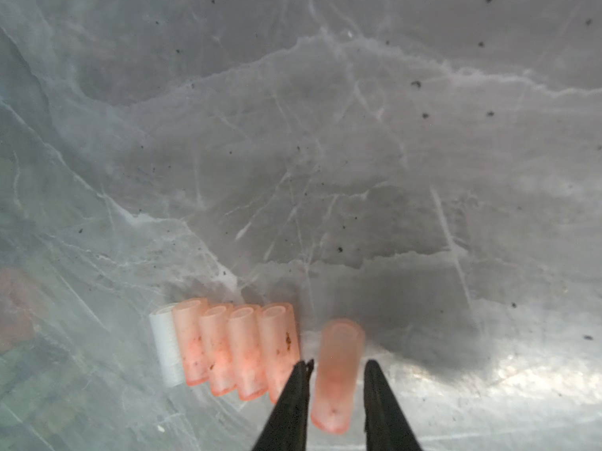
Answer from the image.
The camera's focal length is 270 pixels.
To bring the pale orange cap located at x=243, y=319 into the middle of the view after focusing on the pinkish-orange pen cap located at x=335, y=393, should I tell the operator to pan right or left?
left
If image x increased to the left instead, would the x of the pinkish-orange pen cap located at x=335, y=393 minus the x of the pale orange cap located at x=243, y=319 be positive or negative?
negative
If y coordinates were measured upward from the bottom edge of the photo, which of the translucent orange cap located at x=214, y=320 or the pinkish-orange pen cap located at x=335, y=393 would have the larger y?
the translucent orange cap
